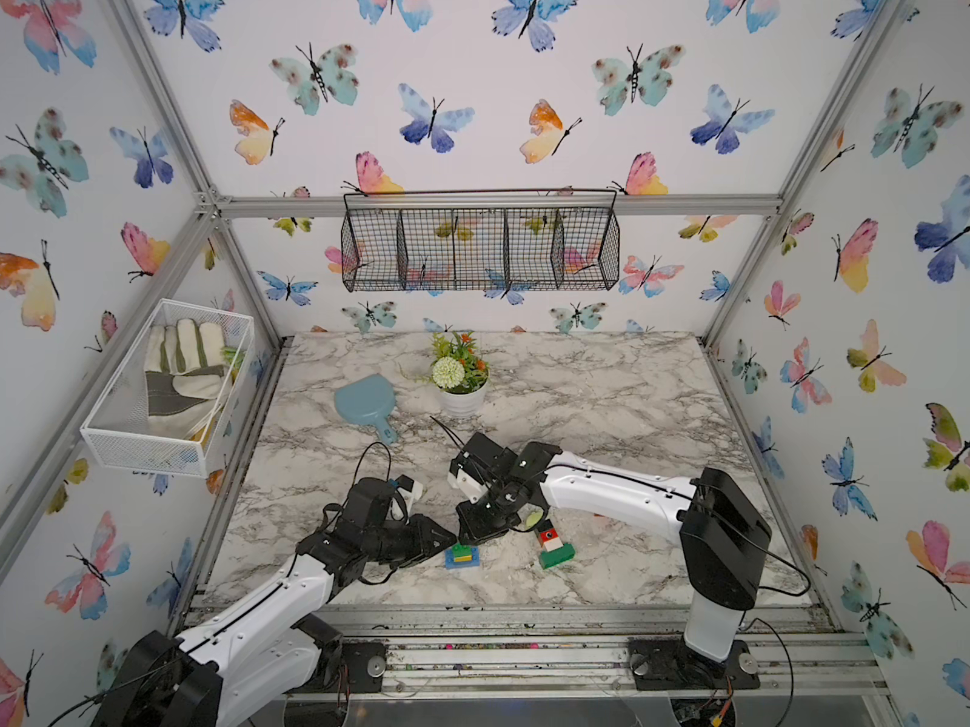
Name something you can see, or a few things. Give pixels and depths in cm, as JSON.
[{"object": "green lego base brick", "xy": [552, 558], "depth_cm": 85.2}, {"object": "white plant pot", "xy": [454, 403], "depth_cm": 103.2}, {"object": "grey white work glove", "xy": [189, 379], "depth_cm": 76.7}, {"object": "artificial green plant", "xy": [456, 368], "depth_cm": 93.3}, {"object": "white wire basket", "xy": [189, 379], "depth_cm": 76.7}]
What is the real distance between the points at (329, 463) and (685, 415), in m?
0.832
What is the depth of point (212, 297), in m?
1.005
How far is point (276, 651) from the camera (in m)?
0.591
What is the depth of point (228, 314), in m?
0.779
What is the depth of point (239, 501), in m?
0.945
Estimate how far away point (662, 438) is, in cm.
104.1
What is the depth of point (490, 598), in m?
0.827
